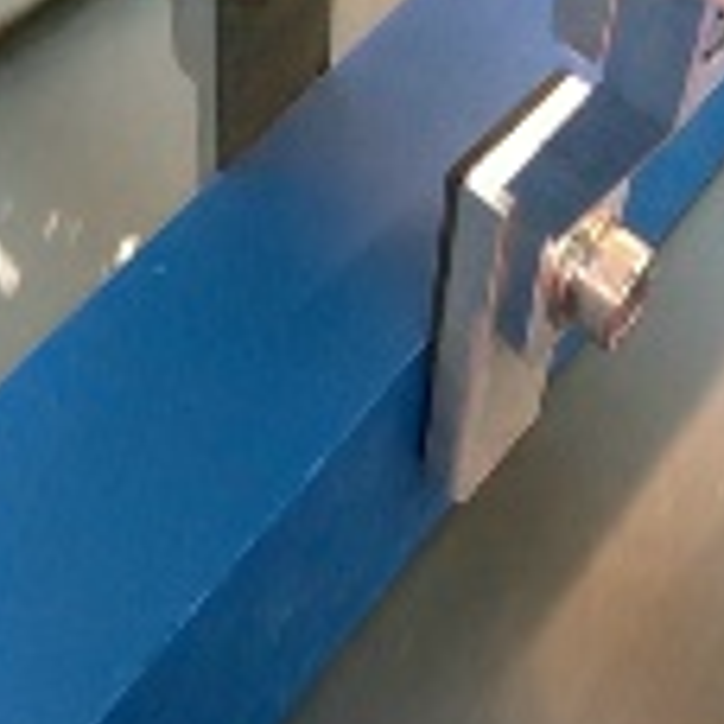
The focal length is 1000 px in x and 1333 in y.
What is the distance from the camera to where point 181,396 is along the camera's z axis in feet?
0.462

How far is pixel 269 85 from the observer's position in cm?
17.1

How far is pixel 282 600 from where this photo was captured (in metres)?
0.142

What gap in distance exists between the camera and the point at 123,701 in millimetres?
119

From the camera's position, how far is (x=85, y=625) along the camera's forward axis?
123 mm

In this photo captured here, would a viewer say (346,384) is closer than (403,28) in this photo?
Yes

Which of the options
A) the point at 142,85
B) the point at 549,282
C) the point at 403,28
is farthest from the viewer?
the point at 142,85

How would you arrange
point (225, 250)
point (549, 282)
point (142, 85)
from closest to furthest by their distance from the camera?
point (549, 282)
point (225, 250)
point (142, 85)

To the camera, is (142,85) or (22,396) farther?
(142,85)

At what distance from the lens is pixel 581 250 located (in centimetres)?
13.1

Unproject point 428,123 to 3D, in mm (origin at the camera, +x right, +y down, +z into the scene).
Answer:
(11, -29, 169)

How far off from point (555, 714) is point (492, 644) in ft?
0.041

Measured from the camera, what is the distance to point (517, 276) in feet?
0.426

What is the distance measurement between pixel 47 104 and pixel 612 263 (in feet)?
0.450

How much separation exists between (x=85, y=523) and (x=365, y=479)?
0.136 feet

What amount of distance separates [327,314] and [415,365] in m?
0.014

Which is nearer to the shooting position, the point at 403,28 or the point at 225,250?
the point at 225,250

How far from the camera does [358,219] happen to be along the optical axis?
0.158 metres

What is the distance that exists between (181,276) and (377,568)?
0.150 ft

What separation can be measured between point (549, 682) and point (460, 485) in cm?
2.6

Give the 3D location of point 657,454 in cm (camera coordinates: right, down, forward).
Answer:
(4.9, 1.2, 16.8)

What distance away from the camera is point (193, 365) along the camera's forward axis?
14.4cm

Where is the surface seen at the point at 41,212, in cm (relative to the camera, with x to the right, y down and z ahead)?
(-6.5, -2.2, 20.2)
